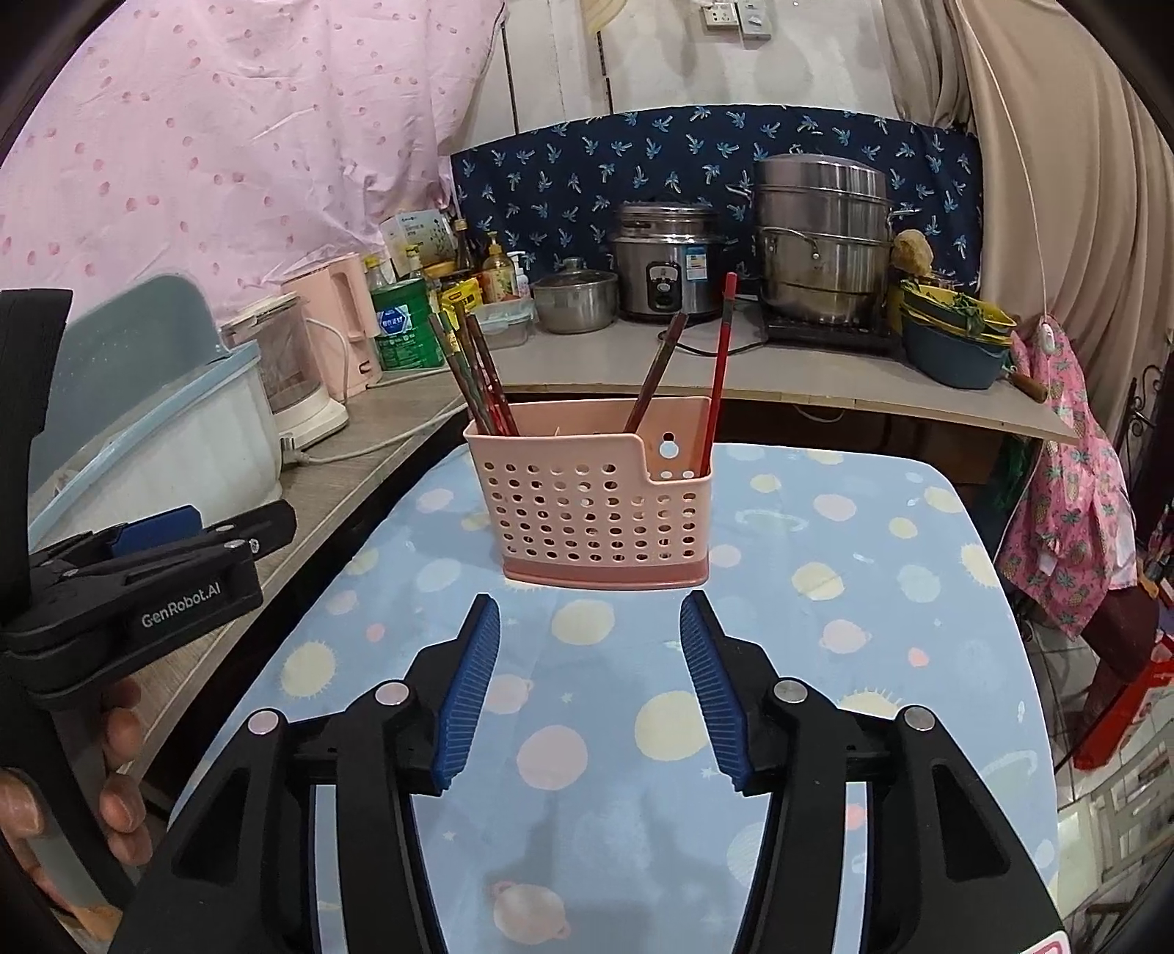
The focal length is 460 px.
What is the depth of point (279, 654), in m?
0.345
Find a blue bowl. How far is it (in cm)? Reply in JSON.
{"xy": [955, 362], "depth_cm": 55.9}
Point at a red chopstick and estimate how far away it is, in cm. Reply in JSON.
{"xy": [731, 276], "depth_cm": 28.8}
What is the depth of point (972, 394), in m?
0.571
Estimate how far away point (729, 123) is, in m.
0.782
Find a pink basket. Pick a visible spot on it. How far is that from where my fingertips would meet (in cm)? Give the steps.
Where the fingertips would meet: at (593, 619), depth ≈ 12.9 cm
Pink basket: at (588, 505), depth ≈ 34.2 cm
Ahead = object depth − fingertip depth = 34.2 − 12.9 = 21.3 cm
Right of the fingertips ≈ -0.2 cm
Down from the fingertips ≈ -2.8 cm
Straight-line distance = √(ahead² + right² + down²) = √(21.3² + (-0.2)² + (-2.8)²) = 21.5 cm
